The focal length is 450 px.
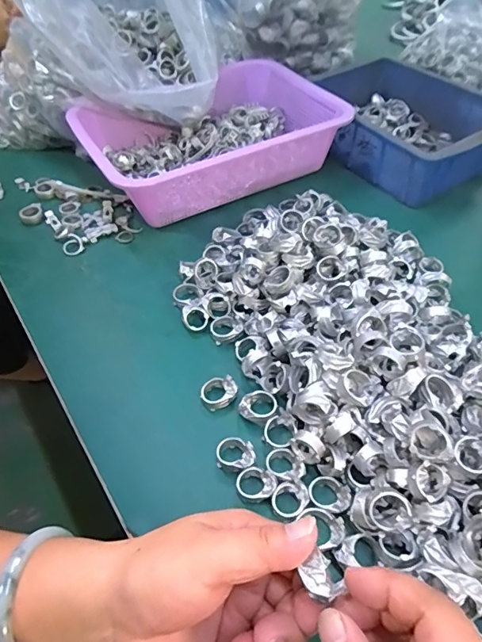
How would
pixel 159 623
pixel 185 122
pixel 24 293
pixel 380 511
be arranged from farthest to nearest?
pixel 185 122
pixel 24 293
pixel 380 511
pixel 159 623

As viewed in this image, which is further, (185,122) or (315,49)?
(315,49)

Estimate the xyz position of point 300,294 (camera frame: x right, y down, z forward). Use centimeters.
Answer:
(5.2, -2.3, 39.1)

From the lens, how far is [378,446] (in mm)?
300

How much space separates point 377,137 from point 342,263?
0.665 ft

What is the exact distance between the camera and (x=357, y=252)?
1.391 ft

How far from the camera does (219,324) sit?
413 millimetres

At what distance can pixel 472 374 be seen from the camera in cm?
32.7

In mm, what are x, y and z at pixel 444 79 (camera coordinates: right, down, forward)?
(276, -328, 607)

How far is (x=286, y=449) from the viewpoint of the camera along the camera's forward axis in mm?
330

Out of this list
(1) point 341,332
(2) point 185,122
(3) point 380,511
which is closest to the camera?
(3) point 380,511

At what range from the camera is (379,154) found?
535 millimetres

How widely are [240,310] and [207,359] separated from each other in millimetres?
58

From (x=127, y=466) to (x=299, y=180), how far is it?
400mm

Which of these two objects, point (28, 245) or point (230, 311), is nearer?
point (230, 311)

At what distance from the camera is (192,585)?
0.642ft

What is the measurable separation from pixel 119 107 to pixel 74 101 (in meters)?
0.056

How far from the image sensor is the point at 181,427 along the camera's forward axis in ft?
1.170

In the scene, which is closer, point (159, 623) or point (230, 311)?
point (159, 623)

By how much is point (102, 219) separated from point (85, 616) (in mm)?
417

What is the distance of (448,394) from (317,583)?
18.4cm

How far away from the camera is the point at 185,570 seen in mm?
198

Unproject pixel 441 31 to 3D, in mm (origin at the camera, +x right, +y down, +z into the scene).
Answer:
(280, -405, 625)
